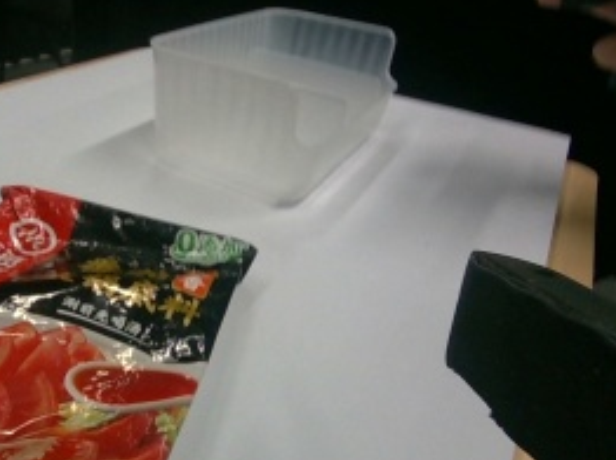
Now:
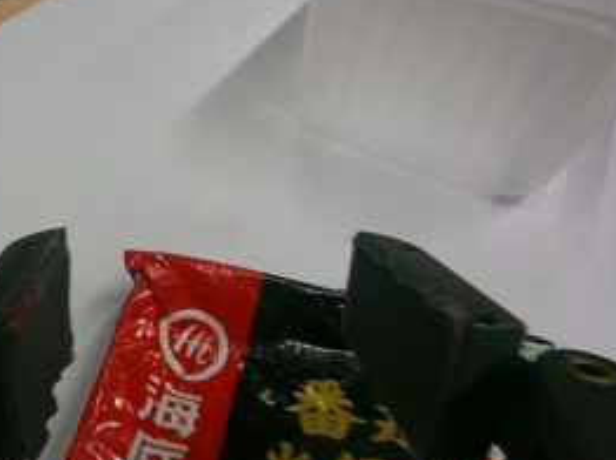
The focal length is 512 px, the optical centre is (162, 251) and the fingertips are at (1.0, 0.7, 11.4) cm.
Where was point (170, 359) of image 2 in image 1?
[14, 240]
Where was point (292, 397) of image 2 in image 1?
[84, 262]
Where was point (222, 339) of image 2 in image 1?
[52, 238]
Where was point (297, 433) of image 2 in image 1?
[77, 270]
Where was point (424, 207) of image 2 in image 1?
[225, 205]
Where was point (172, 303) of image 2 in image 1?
[24, 215]
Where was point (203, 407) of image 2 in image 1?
[25, 260]
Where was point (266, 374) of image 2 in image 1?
[74, 254]
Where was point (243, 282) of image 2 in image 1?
[70, 206]
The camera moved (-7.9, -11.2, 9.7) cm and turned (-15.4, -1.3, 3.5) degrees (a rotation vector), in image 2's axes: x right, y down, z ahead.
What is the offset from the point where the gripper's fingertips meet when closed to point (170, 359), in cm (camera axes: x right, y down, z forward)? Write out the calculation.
Same point in image 1: (14, 240)
Lens distortion: small
Corrected for the turn = (14, 240) rotated by (15.4, 1.3, -3.5) degrees = (16, 108)
Parallax in y = 108 - 359 = -251 px
Pixels from centre = 108 - 251 = -143 px
Depth = (focal length * move down - pixels from centre * move ahead) / parallax = (512 * (-11.2) - (-143) * 9.7) / (-251) = (-5734.4 - (-1387.1)) / (-251) = -4347.3 / (-251) = 17.3 cm
Right of the camera = (x - centre x) * depth / focal length = (170 - 162) * 17.3 / 512 = 0.3 cm
Down from the camera = (y - centre y) * depth / focal length = (359 - 251) * 17.3 / 512 = 3.6 cm
Offset = (right, down, depth) - fingertips = (0.3, 3.6, 17.3) - (1.0, 0.7, 11.4) = (-0.7, 2.9, 5.9) cm
Between the fingers? no
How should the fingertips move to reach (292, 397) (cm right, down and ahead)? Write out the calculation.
Same point in image 1: (84, 262)
Lens distortion: small
Corrected for the turn = (84, 262) rotated by (15.4, 1.3, -3.5) degrees = (90, 127)
Parallax in y = 127 - 397 = -270 px
Pixels from centre = 127 - 251 = -124 px
Depth = (focal length * move down - pixels from centre * move ahead) / parallax = (512 * (-11.2) - (-124) * 9.7) / (-270) = (-5734.4 - (-1202.8)) / (-270) = -4531.6 / (-270) = 16.8 cm
Right of the camera = (x - centre x) * depth / focal length = (292 - 162) * 16.8 / 512 = 4.3 cm
Down from the camera = (y - centre y) * depth / focal length = (397 - 251) * 16.8 / 512 = 4.8 cm
Offset = (right, down, depth) - fingertips = (4.3, 4.8, 16.8) - (1.0, 0.7, 11.4) = (3.3, 4.1, 5.4) cm
Between the fingers? no
